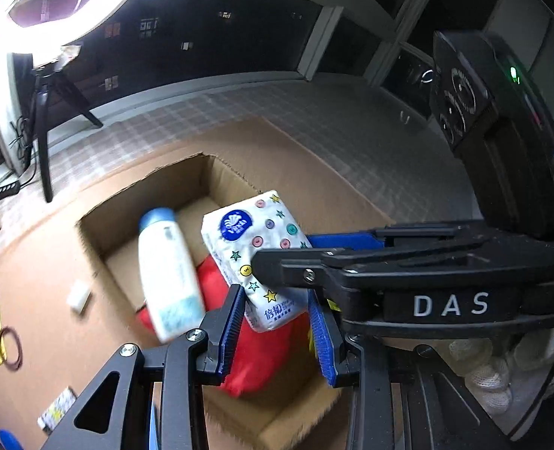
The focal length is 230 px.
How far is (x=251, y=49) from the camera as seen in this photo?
20.42 inches

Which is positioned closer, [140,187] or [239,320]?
[239,320]

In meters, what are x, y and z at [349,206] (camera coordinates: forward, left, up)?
(0.367, -0.119, 0.032)

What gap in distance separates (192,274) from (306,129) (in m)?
0.43

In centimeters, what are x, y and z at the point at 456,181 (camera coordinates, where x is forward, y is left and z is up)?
(69.7, -70.8, 17.4)

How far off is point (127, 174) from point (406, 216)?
49.6cm

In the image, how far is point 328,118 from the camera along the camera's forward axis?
57.0cm

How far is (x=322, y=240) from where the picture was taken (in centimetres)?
14.7

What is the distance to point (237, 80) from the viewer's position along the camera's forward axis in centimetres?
54.7

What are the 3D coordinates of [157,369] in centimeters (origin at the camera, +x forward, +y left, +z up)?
(6.3, 4.3, -5.1)

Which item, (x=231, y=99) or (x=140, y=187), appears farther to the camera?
(x=231, y=99)

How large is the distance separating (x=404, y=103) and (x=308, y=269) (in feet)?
4.92

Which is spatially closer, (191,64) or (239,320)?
(239,320)

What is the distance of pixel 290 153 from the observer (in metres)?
0.40

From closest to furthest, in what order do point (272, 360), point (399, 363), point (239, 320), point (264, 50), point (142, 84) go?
point (399, 363) < point (239, 320) < point (272, 360) < point (142, 84) < point (264, 50)

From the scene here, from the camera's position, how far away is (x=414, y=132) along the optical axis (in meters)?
0.84

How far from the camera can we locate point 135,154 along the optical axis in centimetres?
30.4

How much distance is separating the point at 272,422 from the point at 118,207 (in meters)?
0.26

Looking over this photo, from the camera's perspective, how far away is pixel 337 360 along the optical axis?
68mm

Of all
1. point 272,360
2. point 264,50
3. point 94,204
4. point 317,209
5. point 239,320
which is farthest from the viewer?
point 264,50

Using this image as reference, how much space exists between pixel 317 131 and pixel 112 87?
469 mm

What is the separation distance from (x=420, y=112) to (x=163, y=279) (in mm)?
1542

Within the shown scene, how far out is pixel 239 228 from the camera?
0.13m
